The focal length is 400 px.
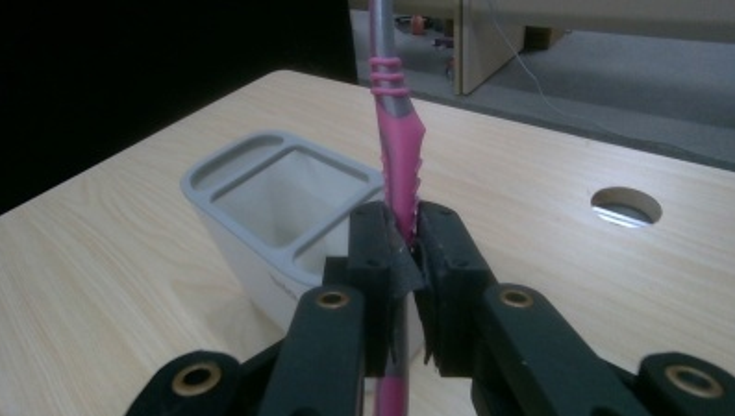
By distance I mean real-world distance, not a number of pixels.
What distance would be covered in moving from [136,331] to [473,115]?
15.65 inches

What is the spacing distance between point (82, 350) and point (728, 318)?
17.39 inches

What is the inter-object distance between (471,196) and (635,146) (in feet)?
4.354

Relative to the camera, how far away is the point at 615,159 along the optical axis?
374mm

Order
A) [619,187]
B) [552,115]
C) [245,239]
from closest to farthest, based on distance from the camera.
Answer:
[245,239]
[619,187]
[552,115]

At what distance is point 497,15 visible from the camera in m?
1.560

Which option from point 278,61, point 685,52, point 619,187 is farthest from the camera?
point 685,52

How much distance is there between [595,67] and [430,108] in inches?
68.26

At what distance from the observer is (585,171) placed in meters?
0.369

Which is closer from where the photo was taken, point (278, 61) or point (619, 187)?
point (619, 187)

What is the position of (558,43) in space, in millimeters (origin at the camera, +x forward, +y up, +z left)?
(2078, 852, -985)

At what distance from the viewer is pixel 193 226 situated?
38.9 cm

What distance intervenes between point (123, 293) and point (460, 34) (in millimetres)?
1618

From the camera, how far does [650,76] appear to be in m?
1.716

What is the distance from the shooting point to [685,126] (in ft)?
4.686

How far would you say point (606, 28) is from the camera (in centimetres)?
134.7

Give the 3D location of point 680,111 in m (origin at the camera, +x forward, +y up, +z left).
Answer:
(1.500, 0.359, -1.163)

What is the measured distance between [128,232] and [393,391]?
1.285 feet

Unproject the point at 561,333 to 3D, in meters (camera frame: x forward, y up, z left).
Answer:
(0.062, -0.019, -0.030)

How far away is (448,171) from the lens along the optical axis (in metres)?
0.398

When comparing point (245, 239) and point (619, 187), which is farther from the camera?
point (619, 187)

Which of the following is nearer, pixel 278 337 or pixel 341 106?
pixel 278 337

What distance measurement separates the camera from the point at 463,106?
1760 mm
